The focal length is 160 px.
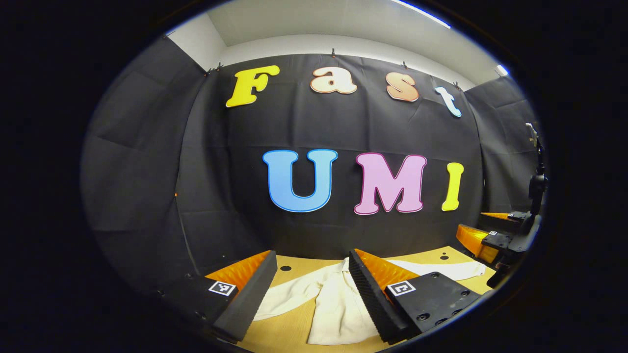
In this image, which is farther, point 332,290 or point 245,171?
point 245,171

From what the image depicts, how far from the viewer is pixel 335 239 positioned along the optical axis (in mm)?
702

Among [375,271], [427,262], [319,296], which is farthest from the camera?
[427,262]

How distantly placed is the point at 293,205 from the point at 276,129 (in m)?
0.401

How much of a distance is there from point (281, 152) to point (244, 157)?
18.8 cm

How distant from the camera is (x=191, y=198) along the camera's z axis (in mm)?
591

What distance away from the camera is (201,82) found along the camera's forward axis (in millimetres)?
584

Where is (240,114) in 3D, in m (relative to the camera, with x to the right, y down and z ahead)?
(-0.372, -0.378, 0.675)

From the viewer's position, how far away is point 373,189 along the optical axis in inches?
25.99

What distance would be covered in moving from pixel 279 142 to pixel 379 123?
18.71 inches

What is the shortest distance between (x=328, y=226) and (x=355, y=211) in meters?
0.149

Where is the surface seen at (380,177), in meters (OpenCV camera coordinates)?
(0.297, -0.013, 0.654)

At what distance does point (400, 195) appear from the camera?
662 millimetres

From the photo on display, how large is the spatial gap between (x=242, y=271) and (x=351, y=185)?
621 mm

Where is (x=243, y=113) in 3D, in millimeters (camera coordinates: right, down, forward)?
(-356, -385, 675)

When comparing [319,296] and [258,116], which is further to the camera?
[258,116]

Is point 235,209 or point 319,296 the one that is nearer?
point 319,296

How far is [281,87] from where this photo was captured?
675mm

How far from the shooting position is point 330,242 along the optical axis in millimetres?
707

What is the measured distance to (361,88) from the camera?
661 millimetres

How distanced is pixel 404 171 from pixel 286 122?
60.2cm

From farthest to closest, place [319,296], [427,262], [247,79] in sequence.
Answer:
1. [247,79]
2. [427,262]
3. [319,296]

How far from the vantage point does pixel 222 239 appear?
68.3 centimetres
